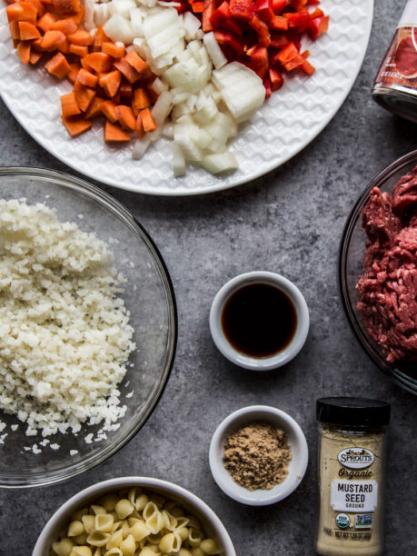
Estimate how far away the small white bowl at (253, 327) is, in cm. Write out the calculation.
Opposite edges: (208, 321), (309, 321)
Actual size ≈ 6.7 cm
Size in the image = 309 - 208 = 101 px
Focal length ≈ 940 px
Depth = focal length * actual size / size in the image = 940 * 6.7 / 101 = 62.4 cm
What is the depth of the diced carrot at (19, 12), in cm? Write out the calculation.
Opposite edges: (5, 11), (37, 11)
Actual size ≈ 2.1 cm
Size in the image = 37 - 5 = 32 px
Depth = focal length * actual size / size in the image = 940 * 2.1 / 32 = 61.7 cm
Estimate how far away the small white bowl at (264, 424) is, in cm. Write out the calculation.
Opposite edges: (258, 405), (258, 506)
Actual size ≈ 6.7 cm
Size in the image = 506 - 405 = 101 px
Depth = focal length * actual size / size in the image = 940 * 6.7 / 101 = 62.4 cm
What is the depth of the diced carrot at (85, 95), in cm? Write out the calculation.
Opposite edges: (92, 89), (80, 110)
Actual size ≈ 1.6 cm
Size in the image = sqrt((92 - 80)^2 + (110 - 89)^2) = 24 px
Depth = focal length * actual size / size in the image = 940 * 1.6 / 24 = 62.7 cm
